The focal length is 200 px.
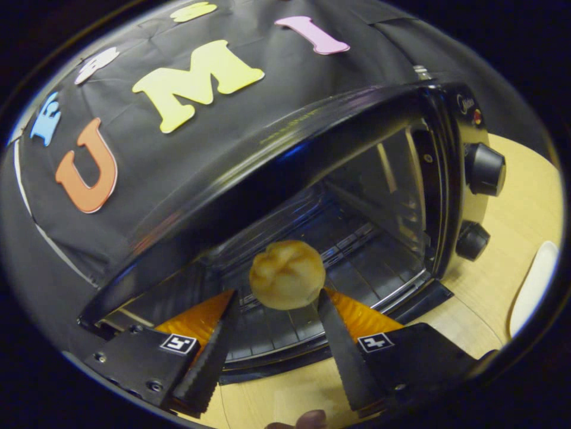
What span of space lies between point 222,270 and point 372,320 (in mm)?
264

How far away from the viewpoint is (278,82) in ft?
1.381

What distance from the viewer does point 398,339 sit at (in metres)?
0.060

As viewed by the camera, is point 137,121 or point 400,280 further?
point 137,121

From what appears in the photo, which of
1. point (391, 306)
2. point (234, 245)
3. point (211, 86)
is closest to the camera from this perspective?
point (391, 306)

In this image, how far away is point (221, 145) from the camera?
0.456m

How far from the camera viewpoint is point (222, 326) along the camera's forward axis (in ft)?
0.299

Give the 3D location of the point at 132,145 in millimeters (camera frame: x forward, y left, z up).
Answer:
(379, 438, 230)

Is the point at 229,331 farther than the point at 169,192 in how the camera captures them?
No

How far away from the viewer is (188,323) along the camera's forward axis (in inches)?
3.43

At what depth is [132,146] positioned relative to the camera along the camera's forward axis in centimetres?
38.0

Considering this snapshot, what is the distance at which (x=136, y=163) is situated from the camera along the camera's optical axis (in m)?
0.401

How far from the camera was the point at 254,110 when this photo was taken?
0.441m

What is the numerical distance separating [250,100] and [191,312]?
0.541 m

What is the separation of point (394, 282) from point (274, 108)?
518 millimetres

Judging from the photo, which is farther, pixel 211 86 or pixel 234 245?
pixel 211 86

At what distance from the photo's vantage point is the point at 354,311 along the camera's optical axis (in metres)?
0.104

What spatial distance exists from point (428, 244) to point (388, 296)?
6.8 centimetres

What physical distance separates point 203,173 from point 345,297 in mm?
468

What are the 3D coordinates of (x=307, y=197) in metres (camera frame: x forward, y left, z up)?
(0.343, -0.041, 0.035)

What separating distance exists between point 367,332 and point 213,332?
0.086 meters

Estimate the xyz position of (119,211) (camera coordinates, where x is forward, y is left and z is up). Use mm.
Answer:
(413, 500, 13)

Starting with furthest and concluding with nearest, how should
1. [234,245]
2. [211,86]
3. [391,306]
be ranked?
[211,86]
[234,245]
[391,306]
